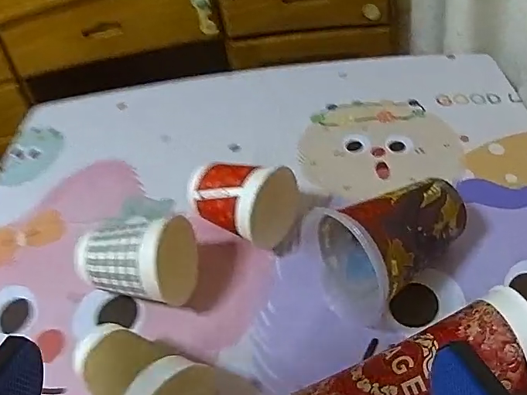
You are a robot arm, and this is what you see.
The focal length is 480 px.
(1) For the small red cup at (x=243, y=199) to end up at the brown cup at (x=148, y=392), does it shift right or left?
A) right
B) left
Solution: B) left
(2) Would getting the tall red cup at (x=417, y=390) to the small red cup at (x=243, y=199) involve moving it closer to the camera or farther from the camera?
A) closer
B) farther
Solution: B) farther
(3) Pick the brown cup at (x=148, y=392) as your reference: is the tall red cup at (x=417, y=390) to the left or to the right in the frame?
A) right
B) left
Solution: A) right
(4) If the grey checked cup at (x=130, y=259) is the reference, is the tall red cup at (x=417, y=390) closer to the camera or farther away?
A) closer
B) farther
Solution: A) closer
